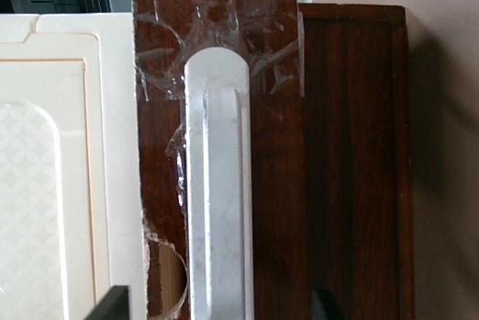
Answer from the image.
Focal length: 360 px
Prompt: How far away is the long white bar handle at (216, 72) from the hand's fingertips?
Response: About 0.092 m from the long white bar handle at (216, 72).

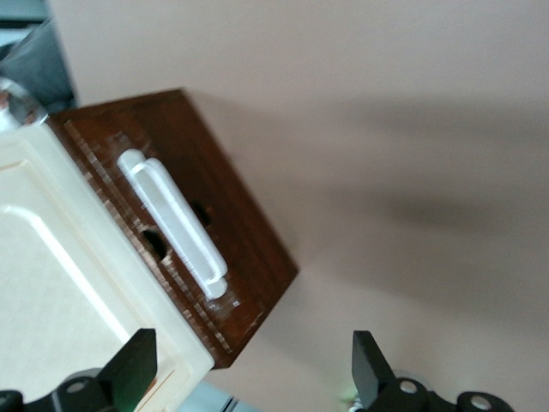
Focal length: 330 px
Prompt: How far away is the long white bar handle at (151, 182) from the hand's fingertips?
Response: About 0.277 m from the long white bar handle at (151, 182).

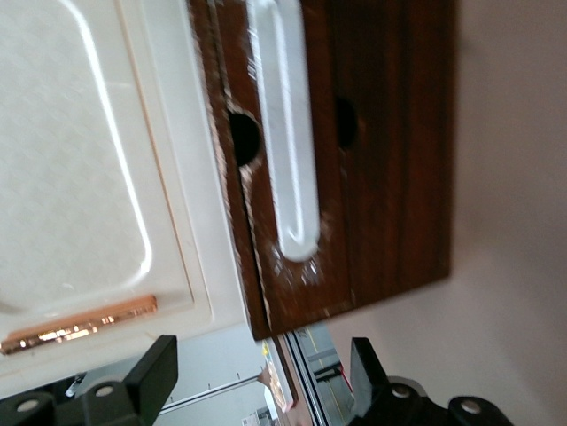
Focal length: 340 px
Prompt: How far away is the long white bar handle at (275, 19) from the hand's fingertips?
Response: About 0.182 m from the long white bar handle at (275, 19).

